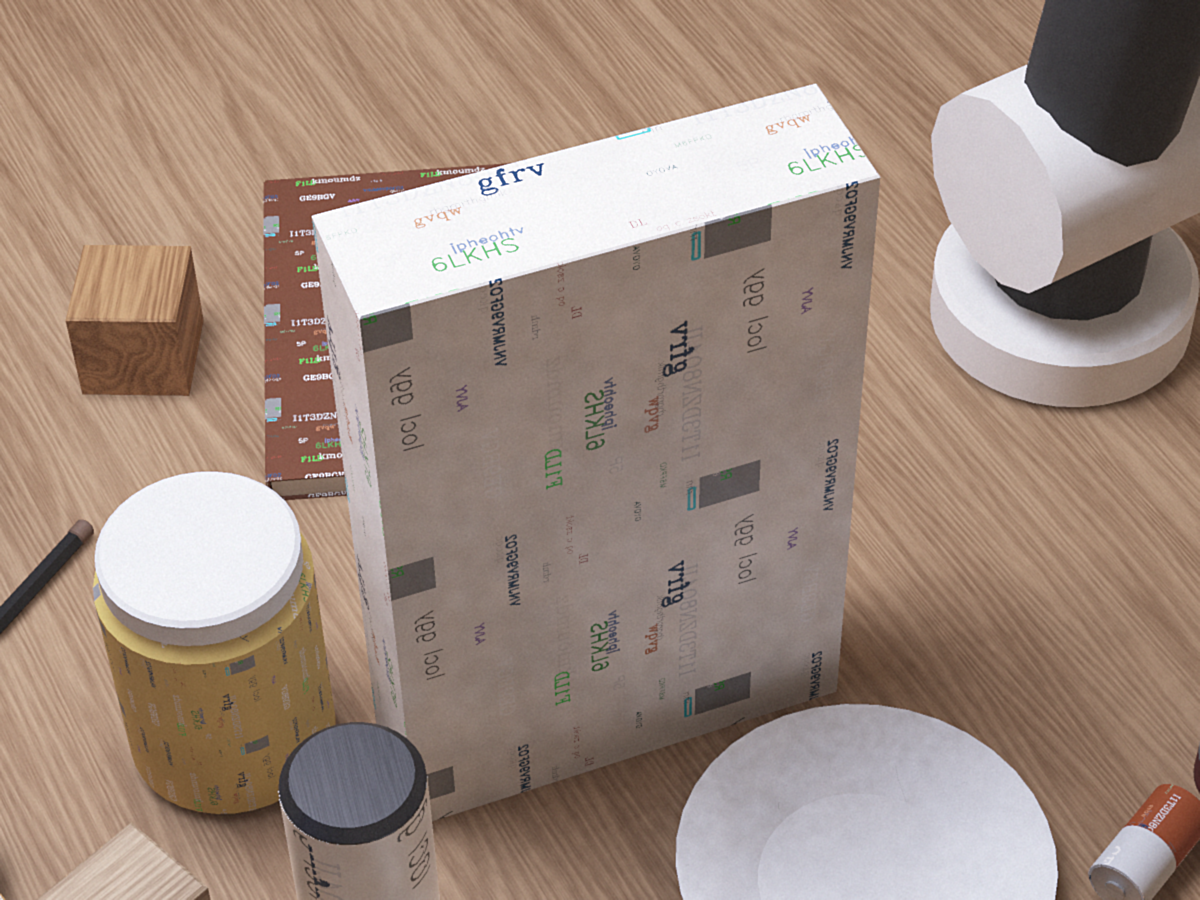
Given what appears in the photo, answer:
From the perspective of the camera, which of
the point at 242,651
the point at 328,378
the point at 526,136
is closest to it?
the point at 242,651

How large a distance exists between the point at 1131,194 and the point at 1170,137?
0.030 meters

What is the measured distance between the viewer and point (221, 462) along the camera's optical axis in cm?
122.9

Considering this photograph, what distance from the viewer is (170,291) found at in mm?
1232

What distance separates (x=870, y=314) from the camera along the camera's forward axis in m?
1.289

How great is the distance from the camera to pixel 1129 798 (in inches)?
43.08

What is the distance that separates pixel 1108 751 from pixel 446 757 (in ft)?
0.915

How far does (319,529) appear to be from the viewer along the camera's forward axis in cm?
120.0

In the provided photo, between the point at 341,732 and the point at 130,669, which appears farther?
the point at 130,669

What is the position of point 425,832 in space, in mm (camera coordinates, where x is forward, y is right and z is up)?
(955, -63, -138)

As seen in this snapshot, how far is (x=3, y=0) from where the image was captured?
1465mm

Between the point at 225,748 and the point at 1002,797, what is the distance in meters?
0.314

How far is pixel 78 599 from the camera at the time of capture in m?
1.174

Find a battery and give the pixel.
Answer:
(1148, 846)

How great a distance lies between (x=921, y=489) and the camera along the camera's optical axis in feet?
3.974

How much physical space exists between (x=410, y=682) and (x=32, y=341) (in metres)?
0.362

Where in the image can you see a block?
[135, 320]

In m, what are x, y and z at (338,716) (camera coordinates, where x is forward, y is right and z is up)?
(1.128, -0.111, -0.113)
